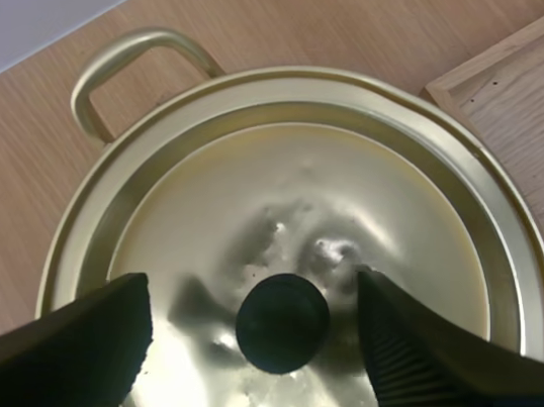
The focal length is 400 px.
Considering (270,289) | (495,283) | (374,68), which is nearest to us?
(270,289)

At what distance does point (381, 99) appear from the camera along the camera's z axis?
0.135m

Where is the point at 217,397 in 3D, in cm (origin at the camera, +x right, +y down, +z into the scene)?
(-1.7, 6.3, 13.0)

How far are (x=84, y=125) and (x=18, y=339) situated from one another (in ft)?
0.279

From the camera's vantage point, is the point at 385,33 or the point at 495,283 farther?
the point at 385,33

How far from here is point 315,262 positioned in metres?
0.130

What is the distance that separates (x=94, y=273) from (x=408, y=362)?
0.113 metres

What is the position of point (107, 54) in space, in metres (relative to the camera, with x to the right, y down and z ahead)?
(-0.054, -0.050, 0.131)

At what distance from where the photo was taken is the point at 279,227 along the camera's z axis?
136 millimetres

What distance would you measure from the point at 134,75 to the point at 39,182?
81 millimetres

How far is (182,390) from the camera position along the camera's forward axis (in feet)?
0.440

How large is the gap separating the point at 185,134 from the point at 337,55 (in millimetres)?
118

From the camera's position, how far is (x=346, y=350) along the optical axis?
0.409 feet

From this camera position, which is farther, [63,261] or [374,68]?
[374,68]

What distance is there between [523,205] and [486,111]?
0.090m

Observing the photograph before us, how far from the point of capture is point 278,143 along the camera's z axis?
0.145 metres

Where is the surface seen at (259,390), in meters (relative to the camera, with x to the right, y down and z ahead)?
(-0.004, 0.059, 0.127)

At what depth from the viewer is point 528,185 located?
0.188 meters

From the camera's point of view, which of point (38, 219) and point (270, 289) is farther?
point (38, 219)

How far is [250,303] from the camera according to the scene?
0.107 meters

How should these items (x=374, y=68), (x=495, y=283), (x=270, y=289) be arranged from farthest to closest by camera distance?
(x=374, y=68)
(x=495, y=283)
(x=270, y=289)

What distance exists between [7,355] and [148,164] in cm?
8.7

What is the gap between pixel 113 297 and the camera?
0.331 feet
